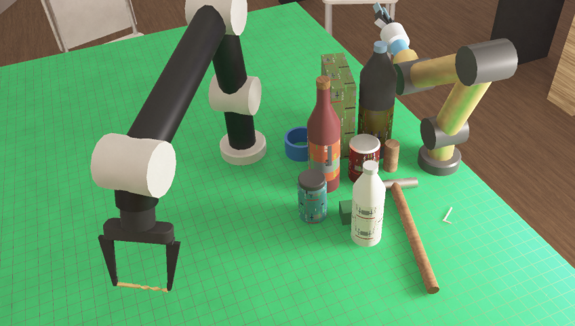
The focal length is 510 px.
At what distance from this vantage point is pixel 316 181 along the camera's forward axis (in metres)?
1.102

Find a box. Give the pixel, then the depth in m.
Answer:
(341, 96), 1.207 m

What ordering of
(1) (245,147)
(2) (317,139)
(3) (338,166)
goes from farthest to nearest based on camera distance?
1. (1) (245,147)
2. (3) (338,166)
3. (2) (317,139)

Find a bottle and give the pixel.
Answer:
[367,206]

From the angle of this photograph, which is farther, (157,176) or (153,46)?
(153,46)

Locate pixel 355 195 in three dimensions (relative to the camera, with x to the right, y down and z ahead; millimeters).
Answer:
(139, 65, 1033)

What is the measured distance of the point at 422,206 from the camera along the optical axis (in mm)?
1194

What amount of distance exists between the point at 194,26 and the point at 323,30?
3.185ft

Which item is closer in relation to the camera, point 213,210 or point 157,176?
point 157,176

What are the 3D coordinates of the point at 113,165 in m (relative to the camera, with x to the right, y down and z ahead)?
(-0.278, 0.004, 0.812)

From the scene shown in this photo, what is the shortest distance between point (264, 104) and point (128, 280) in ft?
2.261

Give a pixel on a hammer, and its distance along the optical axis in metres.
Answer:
(412, 229), 1.109 metres

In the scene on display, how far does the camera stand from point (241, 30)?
1105 mm

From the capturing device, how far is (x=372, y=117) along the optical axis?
124.3cm

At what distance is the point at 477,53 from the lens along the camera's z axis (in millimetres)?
966

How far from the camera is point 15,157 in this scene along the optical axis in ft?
4.669

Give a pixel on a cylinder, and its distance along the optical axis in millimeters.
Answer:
[390,155], 1252 millimeters

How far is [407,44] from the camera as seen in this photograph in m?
1.348

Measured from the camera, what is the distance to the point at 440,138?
119.5 cm

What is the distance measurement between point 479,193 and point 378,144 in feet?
0.884

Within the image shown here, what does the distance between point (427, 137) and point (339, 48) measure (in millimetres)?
669
